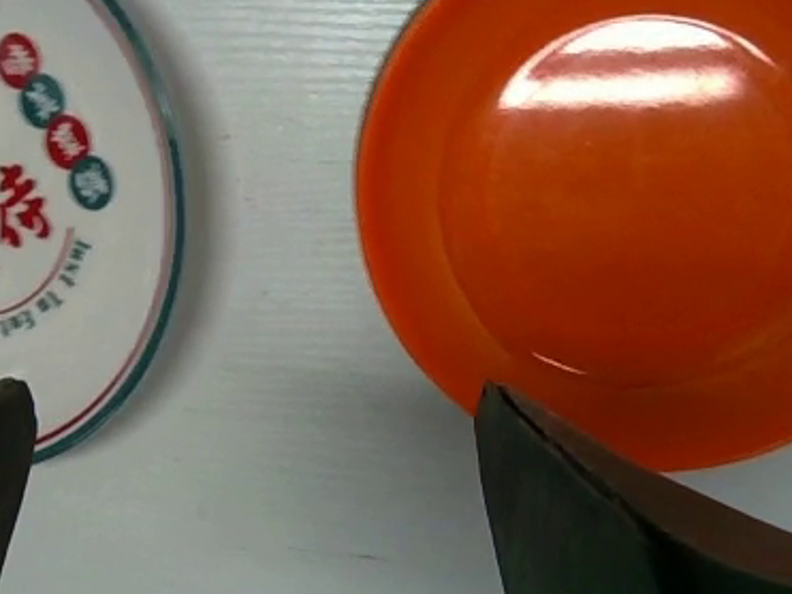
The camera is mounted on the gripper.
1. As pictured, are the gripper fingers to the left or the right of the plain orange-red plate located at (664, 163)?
left
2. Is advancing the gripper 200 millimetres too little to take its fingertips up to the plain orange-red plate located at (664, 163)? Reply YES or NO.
NO
